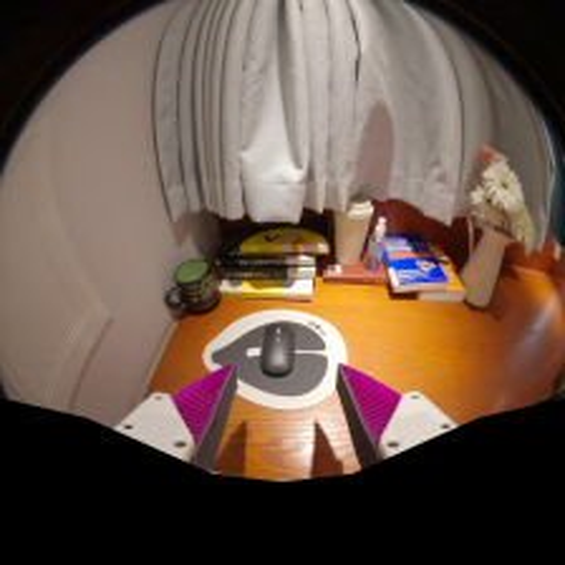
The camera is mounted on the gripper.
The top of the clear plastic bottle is 15.4 centimeters above the tabletop.
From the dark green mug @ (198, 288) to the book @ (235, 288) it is 10.1 centimeters.
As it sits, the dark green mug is 10.0 centimeters tall.
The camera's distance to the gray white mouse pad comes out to 38.7 centimeters.
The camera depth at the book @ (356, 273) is 50.8 centimeters.
